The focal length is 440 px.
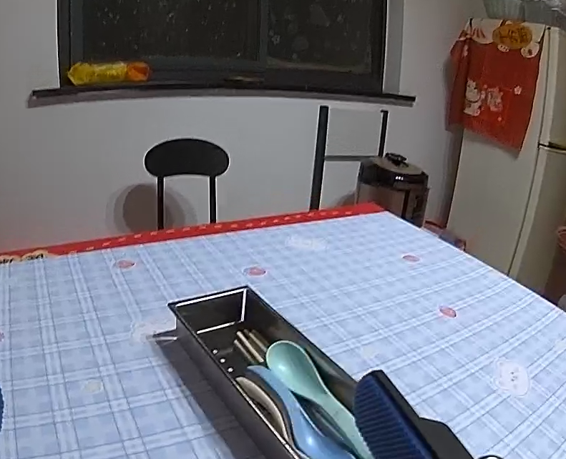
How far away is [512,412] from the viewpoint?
1.258ft

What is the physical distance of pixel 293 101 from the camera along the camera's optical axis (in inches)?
63.63

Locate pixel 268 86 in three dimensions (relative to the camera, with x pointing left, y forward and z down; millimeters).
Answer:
(36, 1538, -513)

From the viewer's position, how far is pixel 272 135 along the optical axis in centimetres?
161.4

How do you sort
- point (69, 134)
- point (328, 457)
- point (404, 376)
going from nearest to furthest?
point (328, 457), point (404, 376), point (69, 134)

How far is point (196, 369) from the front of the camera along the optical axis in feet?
1.324

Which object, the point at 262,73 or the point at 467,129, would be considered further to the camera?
the point at 467,129

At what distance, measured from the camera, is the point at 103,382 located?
1.193 ft

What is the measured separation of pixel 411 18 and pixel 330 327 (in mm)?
1785

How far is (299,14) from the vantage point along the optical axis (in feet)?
5.448

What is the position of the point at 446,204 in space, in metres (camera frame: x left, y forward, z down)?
(-0.904, 2.309, -0.141)

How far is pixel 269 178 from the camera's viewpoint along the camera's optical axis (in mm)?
1671

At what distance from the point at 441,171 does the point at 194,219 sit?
1411 millimetres

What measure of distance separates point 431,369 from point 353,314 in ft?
0.418

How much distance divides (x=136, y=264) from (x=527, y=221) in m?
1.738

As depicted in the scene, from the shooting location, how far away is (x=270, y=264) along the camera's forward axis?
0.632m

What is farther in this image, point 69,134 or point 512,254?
point 512,254

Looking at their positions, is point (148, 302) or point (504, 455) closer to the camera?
point (504, 455)

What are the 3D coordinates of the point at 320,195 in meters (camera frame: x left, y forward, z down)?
(-0.160, 1.834, -0.141)

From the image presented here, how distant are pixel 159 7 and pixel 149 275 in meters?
1.152

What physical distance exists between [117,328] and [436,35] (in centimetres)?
202.9

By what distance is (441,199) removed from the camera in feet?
7.573

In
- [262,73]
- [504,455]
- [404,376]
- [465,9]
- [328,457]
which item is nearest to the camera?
[328,457]
